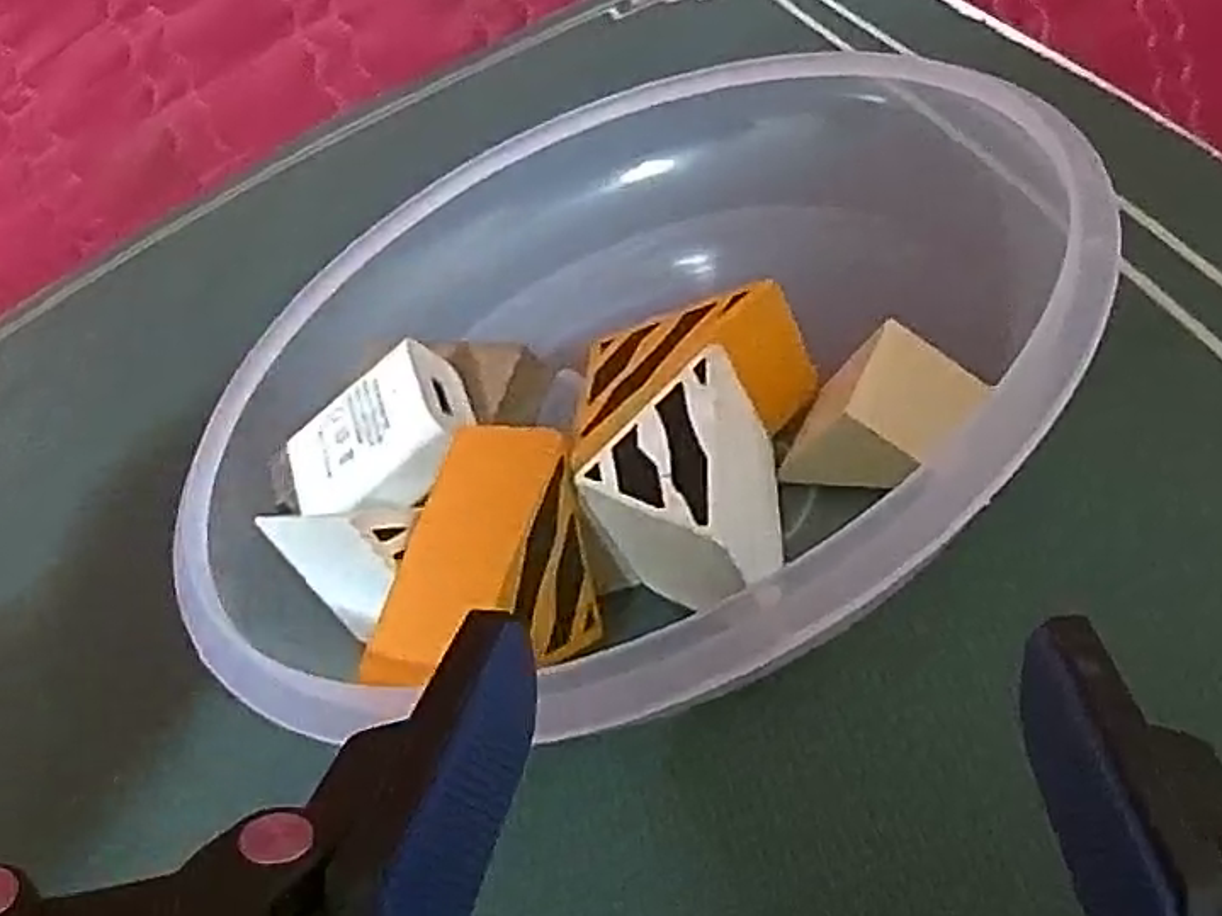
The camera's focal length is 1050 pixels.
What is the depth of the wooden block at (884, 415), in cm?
21.4
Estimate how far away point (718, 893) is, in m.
0.147
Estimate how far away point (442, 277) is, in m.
0.298
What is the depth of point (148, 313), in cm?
43.1
